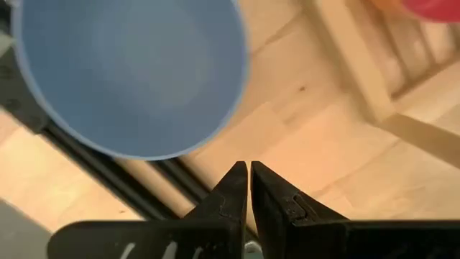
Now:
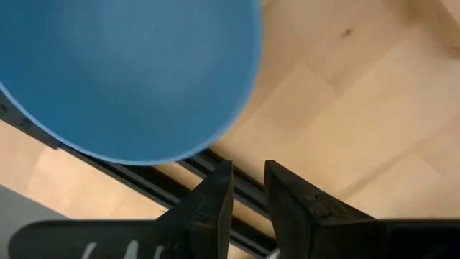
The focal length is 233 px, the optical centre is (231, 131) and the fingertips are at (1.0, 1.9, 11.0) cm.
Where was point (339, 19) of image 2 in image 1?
[298, 76]
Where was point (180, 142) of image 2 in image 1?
[166, 144]
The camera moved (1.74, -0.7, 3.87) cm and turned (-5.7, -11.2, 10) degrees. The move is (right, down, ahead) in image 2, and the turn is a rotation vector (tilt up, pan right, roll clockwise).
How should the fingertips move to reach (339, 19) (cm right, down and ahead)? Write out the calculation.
Match in image 1: (298, 76)
Lens distortion: small, but the point shifts too little to triangulate reliably
Depth by eye ≈ 16.7 cm
Right of the camera ≈ 7.8 cm
Down from the camera ≈ -8.2 cm
From the fingertips = (right, down, depth) - fingertips = (7.8, -8.2, 16.7) - (1.0, 1.9, 11.0) = (6.8, -10.1, 5.7) cm
Between the fingers? no
